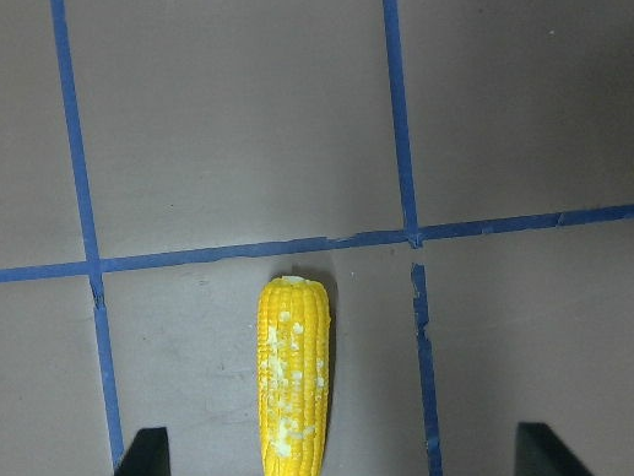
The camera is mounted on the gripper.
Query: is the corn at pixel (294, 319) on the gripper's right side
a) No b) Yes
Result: a) No
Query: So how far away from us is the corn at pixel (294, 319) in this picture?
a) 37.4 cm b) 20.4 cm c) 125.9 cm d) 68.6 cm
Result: a) 37.4 cm
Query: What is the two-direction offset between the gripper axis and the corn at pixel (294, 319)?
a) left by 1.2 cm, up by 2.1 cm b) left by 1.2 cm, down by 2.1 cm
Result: b) left by 1.2 cm, down by 2.1 cm
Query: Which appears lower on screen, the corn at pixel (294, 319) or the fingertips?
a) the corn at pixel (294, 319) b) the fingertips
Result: b) the fingertips
